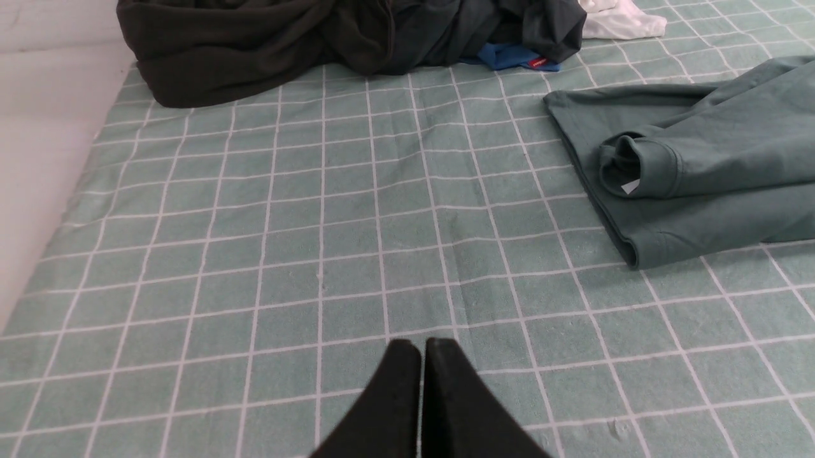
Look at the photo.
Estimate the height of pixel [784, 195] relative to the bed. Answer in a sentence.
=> It's 4.1 cm up.
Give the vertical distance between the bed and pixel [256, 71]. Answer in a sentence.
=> It's 3.0 cm up.
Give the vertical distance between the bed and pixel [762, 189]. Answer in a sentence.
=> It's 3.9 cm up.
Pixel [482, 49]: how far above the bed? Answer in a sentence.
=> It's 1.9 cm up.
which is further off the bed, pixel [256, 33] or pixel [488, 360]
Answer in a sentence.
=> It's pixel [256, 33].
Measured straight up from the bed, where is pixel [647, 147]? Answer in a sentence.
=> It's 5.5 cm up.
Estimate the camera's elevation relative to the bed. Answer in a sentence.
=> It's 33.7 cm up.
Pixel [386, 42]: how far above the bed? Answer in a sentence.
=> It's 4.2 cm up.
